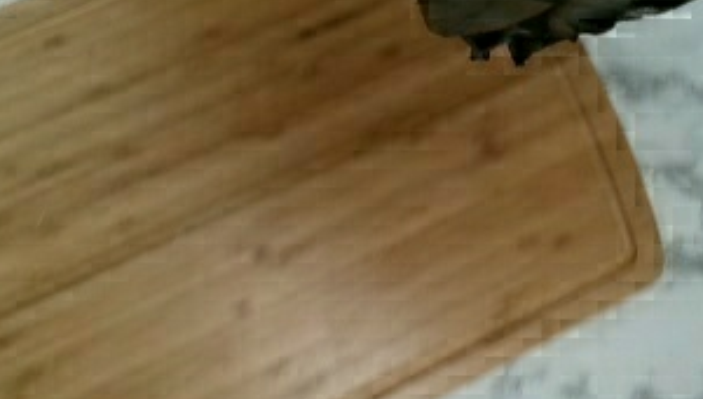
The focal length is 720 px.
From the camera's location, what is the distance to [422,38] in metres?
0.418

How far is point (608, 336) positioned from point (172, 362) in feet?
0.790

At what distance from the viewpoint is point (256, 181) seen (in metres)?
0.400

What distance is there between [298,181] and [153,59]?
108mm

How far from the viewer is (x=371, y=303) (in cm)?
39.2

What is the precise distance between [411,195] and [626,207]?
12.3 centimetres

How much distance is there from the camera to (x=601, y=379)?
0.406 m

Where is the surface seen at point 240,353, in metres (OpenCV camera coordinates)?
(-0.058, 0.081, 0.384)

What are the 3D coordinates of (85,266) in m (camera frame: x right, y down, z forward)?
(-0.140, 0.035, 0.389)

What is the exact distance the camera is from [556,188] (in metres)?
0.408

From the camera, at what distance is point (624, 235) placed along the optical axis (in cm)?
40.6

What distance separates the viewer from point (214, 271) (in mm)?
391

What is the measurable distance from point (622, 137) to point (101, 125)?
294 millimetres

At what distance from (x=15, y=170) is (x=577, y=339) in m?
0.323

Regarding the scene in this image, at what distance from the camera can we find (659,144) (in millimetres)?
433

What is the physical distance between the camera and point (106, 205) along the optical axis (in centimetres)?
39.5

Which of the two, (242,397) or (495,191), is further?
(495,191)

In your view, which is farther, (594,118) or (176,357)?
(594,118)

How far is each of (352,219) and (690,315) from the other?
204 mm

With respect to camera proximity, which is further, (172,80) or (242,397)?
(172,80)

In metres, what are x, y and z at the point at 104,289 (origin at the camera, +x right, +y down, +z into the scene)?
(-0.130, 0.047, 0.387)
